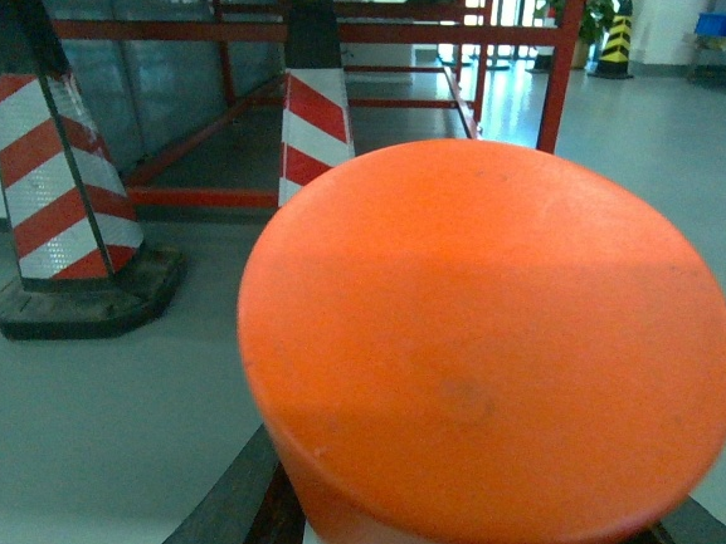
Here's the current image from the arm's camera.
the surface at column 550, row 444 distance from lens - 2.5 in
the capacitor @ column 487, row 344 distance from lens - 2.9 in
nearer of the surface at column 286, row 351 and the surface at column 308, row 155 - The surface at column 286, row 351
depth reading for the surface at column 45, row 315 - 41.4 in
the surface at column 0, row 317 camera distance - 41.4 in
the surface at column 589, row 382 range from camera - 2.7 in
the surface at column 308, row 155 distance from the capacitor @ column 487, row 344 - 38.6 in
